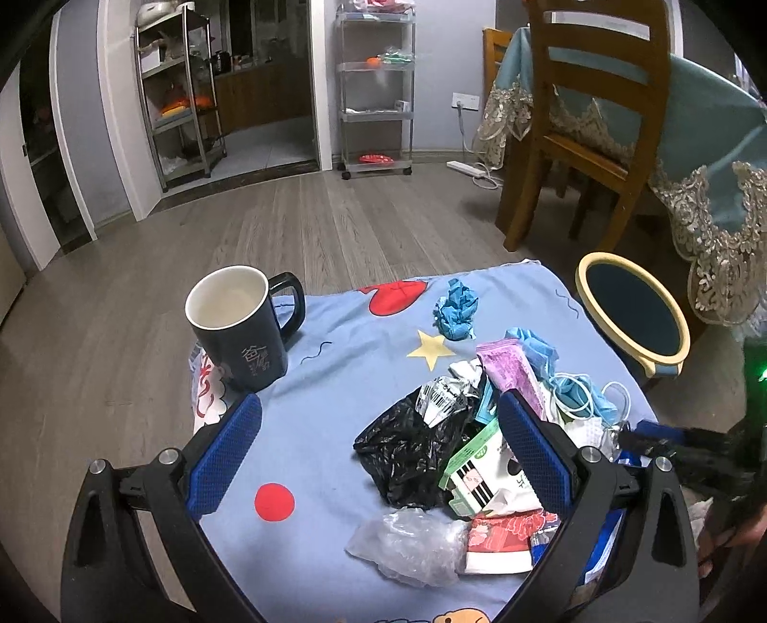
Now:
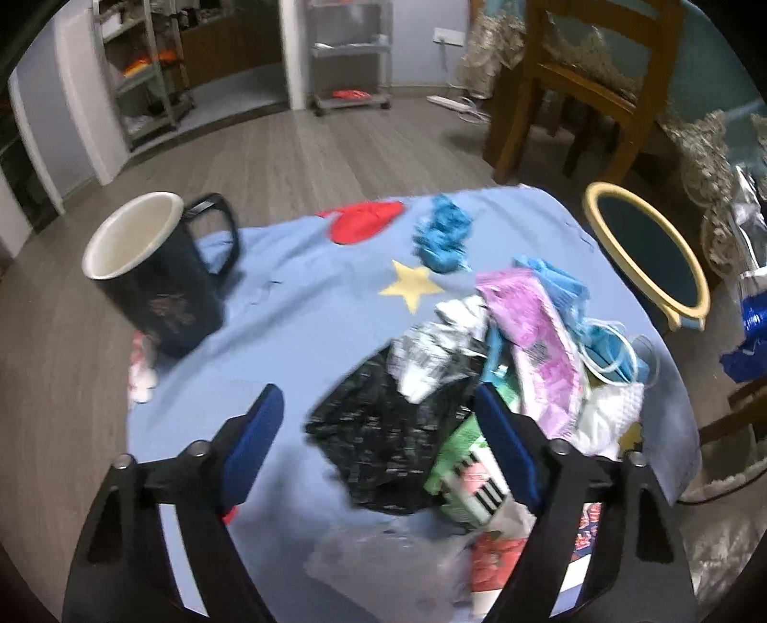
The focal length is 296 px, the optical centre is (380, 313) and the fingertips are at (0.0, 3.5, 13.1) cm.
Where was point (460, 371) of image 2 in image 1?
[463, 407]
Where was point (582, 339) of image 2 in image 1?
[555, 387]
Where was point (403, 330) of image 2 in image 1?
[425, 382]
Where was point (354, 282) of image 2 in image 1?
[389, 346]
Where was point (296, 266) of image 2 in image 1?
[343, 331]
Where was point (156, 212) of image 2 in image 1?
[250, 284]
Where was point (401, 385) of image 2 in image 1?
[423, 417]
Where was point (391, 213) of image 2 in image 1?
[416, 291]
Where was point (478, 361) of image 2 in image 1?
[473, 400]
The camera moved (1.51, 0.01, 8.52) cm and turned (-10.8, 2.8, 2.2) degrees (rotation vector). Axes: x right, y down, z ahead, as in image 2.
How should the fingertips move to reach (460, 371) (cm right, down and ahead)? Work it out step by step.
Same point in image 1: (463, 407)
Lens distortion: too large to triangulate
Estimated depth ≈ 13.6 cm
Right of the camera = (x − centre x) × depth ÷ focal length = (460 − 380) × 13.6 ÷ 296 = 3.7 cm
Down from the camera = (y − centre y) × depth ÷ focal length = (371 − 313) × 13.6 ÷ 296 = 2.7 cm
From the fingertips = (right, down, depth) − fingertips = (3.7, 2.7, 13.6) − (0.0, 3.5, 13.1) = (3.7, -0.8, 0.5) cm
Between the fingers? maybe
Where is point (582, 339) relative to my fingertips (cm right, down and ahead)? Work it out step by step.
Same point in image 1: (555, 387)
Lens distortion: large, but it has little effect on this depth
Without the rotation = (555, 387) rotated by (10.8, -2.8, -2.2) degrees = (533, 322)
Disparity in x = 533 − 582 = -49 px
Pixels from centre = 533 − 380 = 153 px
Depth = (focal length × move right − pixels from centre × move ahead) ÷ disparity = (296 × 1.51 − 153 × 8.52) ÷ (-49) = (446.96 − 1303.56) ÷ (-49) = -856.6 ÷ (-49) = 17.5 cm
Right of the camera ≈ 14.4 cm
Down from the camera ≈ 1.8 cm
From the fingertips = (right, down, depth) − fingertips = (14.4, 1.8, 17.5) − (0.0, 3.5, 13.1) = (14.4, -1.7, 4.4) cm
Between the fingers? no
